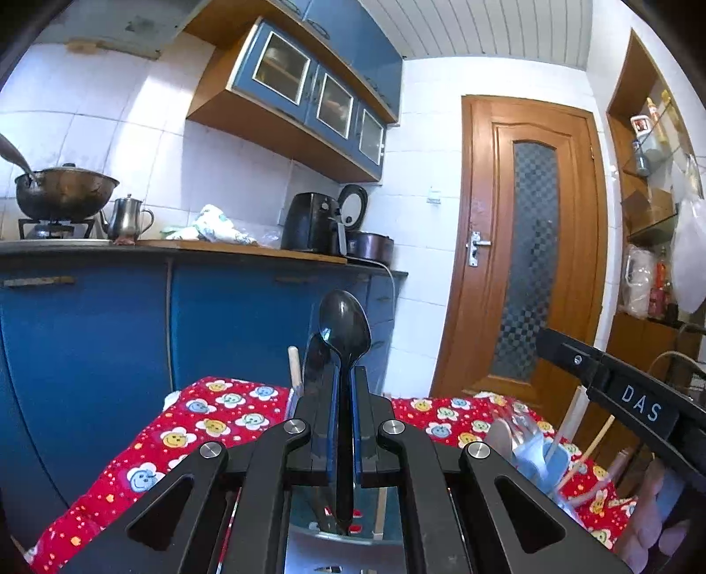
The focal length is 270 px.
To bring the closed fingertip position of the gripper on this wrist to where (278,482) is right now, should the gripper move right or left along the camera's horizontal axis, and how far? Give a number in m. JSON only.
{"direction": "left", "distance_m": 0.017}

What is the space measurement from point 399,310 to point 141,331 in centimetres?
132.4

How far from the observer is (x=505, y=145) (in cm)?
112.2

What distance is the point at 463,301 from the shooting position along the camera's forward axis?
52.00 inches

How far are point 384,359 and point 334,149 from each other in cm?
114.6

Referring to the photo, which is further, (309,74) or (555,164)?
(555,164)

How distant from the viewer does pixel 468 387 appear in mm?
1316

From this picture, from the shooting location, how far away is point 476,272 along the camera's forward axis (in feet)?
4.189

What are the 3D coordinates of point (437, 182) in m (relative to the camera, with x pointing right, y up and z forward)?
(0.509, 0.676, 1.376)

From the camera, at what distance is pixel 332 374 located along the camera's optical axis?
113 mm

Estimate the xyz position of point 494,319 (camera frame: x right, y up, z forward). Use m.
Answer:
(0.751, -0.085, 1.244)

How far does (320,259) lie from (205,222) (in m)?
0.360

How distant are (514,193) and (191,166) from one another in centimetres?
150.9

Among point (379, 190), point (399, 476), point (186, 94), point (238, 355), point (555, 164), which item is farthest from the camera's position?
point (379, 190)

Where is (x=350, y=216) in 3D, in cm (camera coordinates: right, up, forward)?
(1.8, 48.8, 150.2)

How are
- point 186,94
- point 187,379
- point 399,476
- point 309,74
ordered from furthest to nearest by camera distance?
1. point 309,74
2. point 186,94
3. point 187,379
4. point 399,476

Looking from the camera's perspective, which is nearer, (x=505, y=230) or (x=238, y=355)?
(x=238, y=355)

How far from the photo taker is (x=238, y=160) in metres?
1.031

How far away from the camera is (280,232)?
133.9cm

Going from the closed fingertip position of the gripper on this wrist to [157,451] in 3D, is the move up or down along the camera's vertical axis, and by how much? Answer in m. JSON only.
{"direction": "down", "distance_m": 0.114}

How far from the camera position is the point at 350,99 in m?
1.109

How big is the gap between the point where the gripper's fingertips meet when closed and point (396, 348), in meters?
1.475

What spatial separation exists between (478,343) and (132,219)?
1.581m

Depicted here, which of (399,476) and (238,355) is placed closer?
(399,476)

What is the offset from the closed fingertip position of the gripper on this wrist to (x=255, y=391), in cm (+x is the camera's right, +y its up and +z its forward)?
(-13.6, -9.9, 24.7)

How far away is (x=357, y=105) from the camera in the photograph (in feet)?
3.814

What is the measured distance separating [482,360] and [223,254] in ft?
4.226
